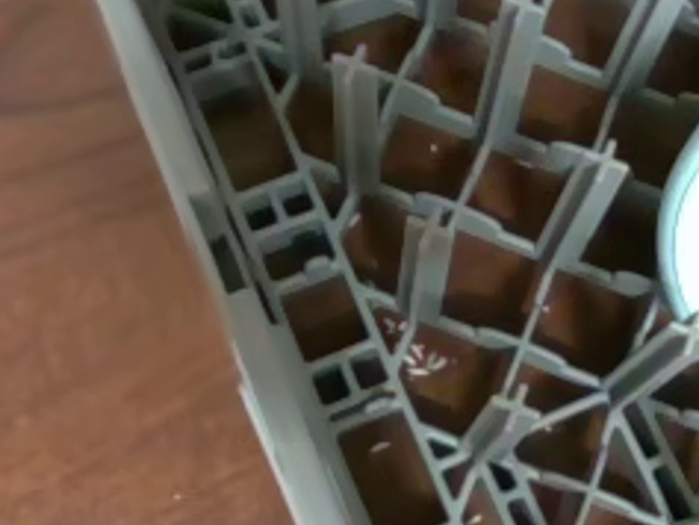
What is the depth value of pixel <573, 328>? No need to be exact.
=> Close to 13 in.
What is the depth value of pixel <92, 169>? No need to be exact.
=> Close to 15 in.
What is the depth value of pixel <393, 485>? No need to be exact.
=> Close to 13 in.
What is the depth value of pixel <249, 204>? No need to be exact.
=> Close to 14 in.
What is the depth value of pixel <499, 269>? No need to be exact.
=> Close to 14 in.
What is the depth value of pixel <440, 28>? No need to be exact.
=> Close to 15 in.
